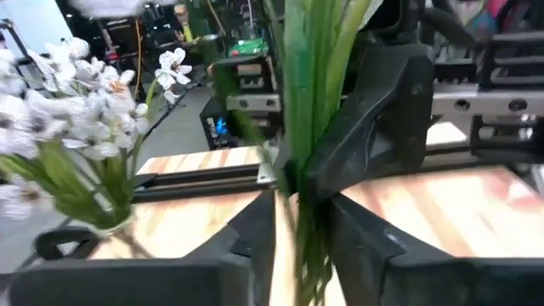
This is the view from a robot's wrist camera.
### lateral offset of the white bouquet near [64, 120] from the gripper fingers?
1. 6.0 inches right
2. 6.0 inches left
2. 6.0 inches left

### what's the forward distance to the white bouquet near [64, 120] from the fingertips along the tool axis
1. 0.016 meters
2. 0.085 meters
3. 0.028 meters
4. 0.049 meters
2. 0.085 meters

